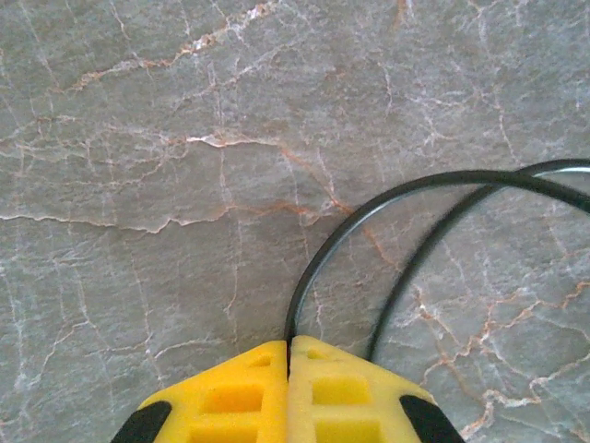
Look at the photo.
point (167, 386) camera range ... 9.6 cm
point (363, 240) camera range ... 9.3 cm
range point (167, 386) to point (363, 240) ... 6.4 cm
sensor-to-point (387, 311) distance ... 9.3 cm
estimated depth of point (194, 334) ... 9.5 cm
